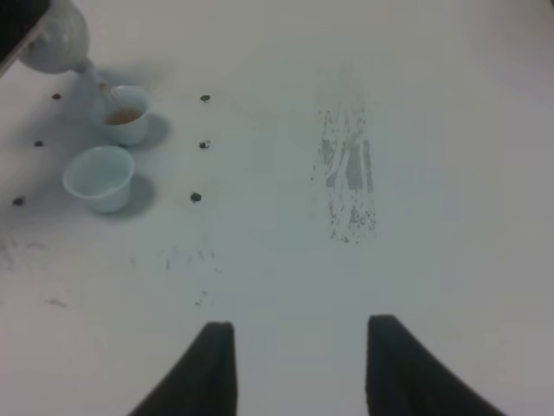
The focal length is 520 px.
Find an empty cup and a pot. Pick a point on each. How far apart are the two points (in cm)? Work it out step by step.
Empty cup: pixel (97, 178), depth ≈ 46.9 cm
Pot: pixel (56, 38), depth ≈ 47.0 cm
Difference in the image plane ≈ 12.9 cm
Depth difference = 47.0 - 46.9 = 0.1 cm
Distance = √(difference in the image plane² + depth difference²) = √(12.9² + 0.1²) = 12.9 cm
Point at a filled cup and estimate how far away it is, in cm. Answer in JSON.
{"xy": [126, 115], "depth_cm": 50.5}
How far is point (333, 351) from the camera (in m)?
0.384
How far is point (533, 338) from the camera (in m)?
0.385
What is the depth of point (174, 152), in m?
0.518
